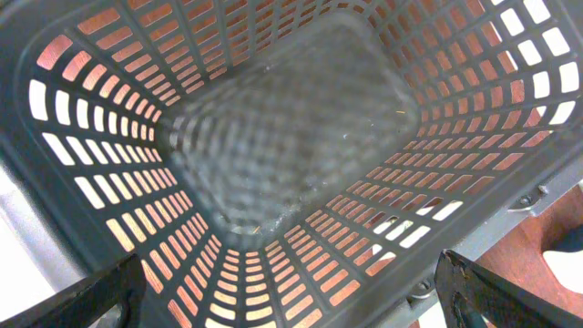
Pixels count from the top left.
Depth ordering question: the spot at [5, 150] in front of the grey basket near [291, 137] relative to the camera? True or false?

True.

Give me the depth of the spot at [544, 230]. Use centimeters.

Maybe 54.0 cm.

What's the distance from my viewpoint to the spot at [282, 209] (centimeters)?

43.3 cm or so.

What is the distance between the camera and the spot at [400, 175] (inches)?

14.5 in from the camera.

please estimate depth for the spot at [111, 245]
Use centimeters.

Estimated at 17.9 cm.

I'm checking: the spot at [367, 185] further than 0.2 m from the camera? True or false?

True.

